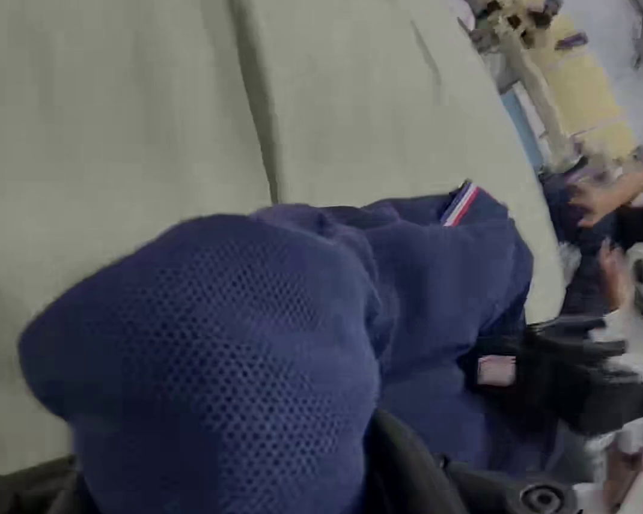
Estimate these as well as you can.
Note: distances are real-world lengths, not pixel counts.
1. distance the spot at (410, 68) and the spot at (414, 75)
0.8 centimetres
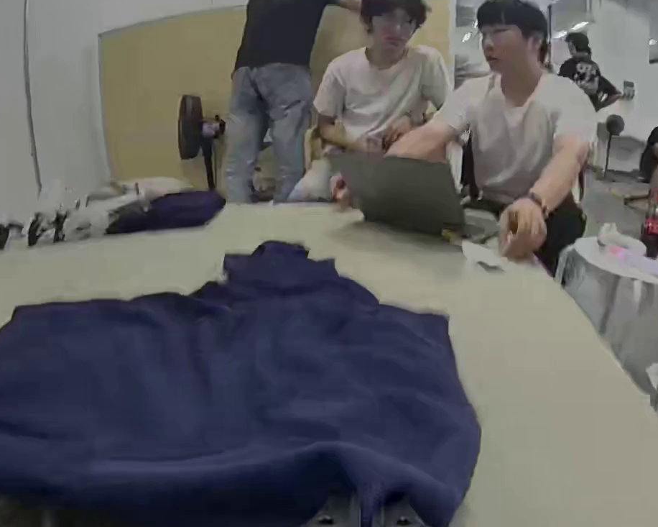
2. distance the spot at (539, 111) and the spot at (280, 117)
98.2 centimetres
